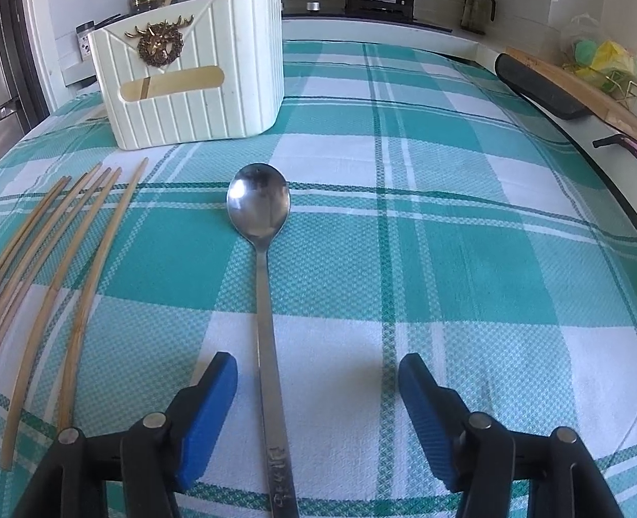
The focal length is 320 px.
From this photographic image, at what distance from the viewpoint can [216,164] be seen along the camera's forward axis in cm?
22.1

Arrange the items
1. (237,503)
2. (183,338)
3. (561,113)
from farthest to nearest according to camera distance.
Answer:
1. (561,113)
2. (183,338)
3. (237,503)

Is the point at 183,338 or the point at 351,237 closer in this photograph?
the point at 183,338

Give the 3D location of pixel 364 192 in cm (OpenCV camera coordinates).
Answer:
(3.0, -4.3, 19.7)

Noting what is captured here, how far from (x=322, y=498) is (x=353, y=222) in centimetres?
13.9

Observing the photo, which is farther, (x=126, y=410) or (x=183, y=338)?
(x=183, y=338)

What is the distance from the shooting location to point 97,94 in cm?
42.8

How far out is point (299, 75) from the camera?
374mm

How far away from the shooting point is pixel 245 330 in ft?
0.43

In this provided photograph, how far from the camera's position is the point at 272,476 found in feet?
0.30

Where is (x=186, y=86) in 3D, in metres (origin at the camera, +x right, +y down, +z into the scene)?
(-0.103, -0.137, 0.207)

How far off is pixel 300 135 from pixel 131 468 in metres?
0.25

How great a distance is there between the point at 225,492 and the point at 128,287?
11.3cm

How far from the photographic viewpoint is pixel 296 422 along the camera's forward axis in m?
0.11

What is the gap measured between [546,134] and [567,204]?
174 millimetres

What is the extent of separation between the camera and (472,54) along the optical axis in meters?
0.52

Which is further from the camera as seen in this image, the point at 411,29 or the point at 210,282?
the point at 411,29

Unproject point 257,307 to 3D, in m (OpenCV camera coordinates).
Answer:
(-0.027, 0.021, 0.139)

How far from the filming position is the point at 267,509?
8.3 cm

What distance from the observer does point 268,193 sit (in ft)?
0.55

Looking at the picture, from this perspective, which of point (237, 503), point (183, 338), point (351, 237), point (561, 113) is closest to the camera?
point (237, 503)

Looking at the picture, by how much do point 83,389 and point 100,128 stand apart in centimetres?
33.7

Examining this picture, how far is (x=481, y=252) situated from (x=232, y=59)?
8.41 inches
